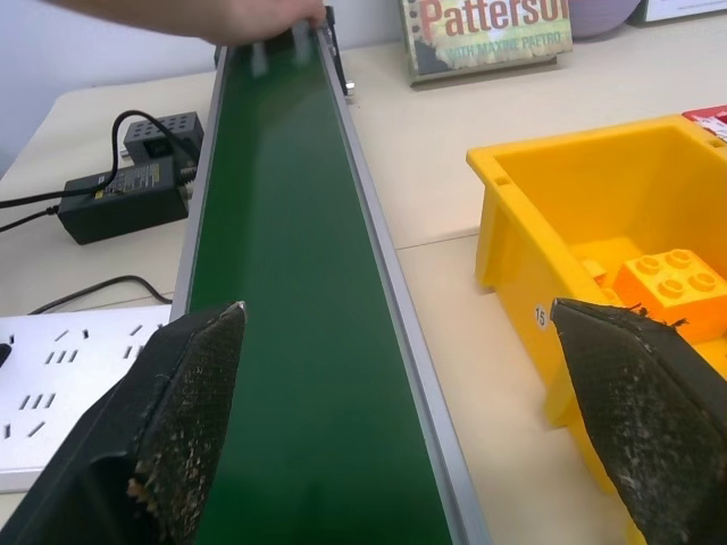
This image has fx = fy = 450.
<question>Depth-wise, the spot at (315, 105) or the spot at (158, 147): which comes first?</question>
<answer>spot at (315, 105)</answer>
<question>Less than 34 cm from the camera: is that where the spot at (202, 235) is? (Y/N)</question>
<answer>Y</answer>
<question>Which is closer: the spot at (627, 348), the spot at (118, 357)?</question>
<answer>spot at (627, 348)</answer>
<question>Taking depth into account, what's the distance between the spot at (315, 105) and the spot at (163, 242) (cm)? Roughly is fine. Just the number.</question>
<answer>15</answer>
